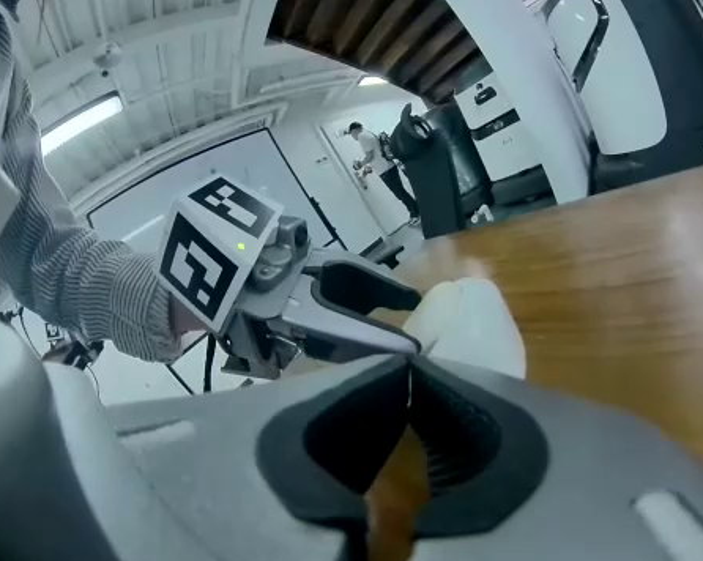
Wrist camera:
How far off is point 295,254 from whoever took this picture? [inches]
7.4
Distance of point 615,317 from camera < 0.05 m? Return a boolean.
false
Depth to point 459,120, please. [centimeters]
157.5
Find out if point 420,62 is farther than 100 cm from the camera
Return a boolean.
true
